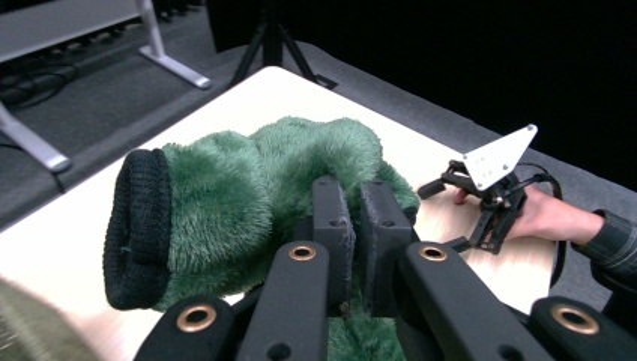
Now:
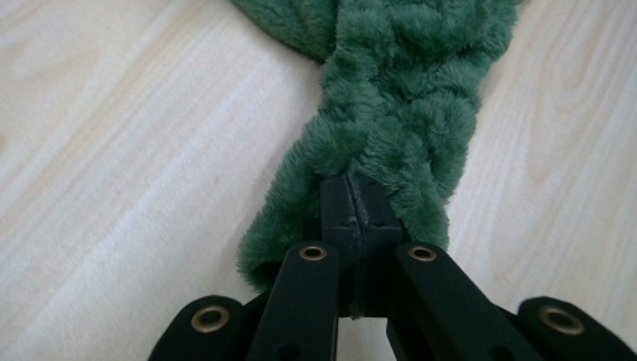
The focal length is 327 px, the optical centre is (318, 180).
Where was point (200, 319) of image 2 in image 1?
on the gripper
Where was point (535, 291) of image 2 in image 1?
out of view
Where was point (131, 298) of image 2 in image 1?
out of view
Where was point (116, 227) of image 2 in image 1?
out of view
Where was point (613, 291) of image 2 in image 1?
out of view
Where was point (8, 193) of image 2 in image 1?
out of view
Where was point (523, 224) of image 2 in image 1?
out of view
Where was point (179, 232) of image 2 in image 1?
out of view
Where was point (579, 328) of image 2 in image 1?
on the gripper
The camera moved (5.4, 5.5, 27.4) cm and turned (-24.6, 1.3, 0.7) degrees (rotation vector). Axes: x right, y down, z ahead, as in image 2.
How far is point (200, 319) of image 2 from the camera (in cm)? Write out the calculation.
Same point in image 1: it moves with the camera, so can't triangulate
Estimated depth ≈ 5.6 cm
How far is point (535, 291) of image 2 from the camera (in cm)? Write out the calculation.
Same point in image 1: out of view, so can't triangulate
Estimated depth ≈ 11.9 cm
